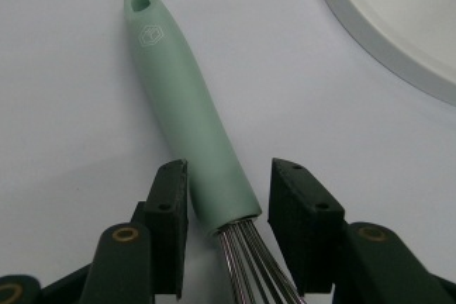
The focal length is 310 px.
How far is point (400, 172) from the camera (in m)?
0.14
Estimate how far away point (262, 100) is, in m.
0.14
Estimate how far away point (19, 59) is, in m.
0.14
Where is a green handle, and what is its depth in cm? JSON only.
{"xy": [223, 196], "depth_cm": 8.9}
